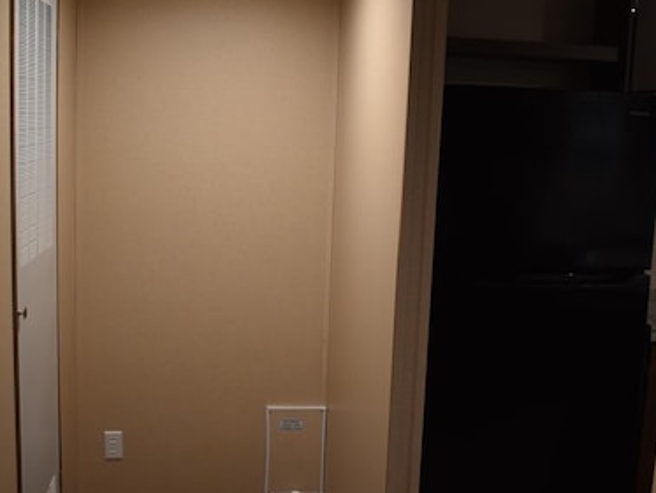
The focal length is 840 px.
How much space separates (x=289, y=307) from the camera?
11.7ft

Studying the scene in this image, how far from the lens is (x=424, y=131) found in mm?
2243

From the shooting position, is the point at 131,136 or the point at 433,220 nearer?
the point at 433,220

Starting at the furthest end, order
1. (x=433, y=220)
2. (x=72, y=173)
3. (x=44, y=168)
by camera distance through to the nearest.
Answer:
(x=72, y=173), (x=44, y=168), (x=433, y=220)

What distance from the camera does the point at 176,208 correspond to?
3443mm

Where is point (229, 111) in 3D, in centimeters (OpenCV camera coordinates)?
(-40, -55, 341)

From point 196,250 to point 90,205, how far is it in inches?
18.4

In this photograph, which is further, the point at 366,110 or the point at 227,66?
the point at 227,66

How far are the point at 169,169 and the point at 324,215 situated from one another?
26.3 inches

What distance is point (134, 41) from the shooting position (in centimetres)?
332

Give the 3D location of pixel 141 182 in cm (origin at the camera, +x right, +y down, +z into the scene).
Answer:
(-76, -26, 341)

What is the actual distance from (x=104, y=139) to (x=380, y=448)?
1708mm

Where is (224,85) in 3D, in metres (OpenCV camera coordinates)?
(-0.42, -0.65, 3.39)

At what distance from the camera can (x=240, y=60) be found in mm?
3380

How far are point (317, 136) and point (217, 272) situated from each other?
27.7 inches

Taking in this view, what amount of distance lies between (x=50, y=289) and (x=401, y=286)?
1.32 meters

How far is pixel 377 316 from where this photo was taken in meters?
2.58

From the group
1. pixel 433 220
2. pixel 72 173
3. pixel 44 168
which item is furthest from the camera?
pixel 72 173

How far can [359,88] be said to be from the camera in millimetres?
2941

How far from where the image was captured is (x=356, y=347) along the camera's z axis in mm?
2946

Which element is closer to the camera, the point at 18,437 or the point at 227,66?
the point at 18,437

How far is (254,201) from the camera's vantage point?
347cm

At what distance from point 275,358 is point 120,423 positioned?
2.37 feet
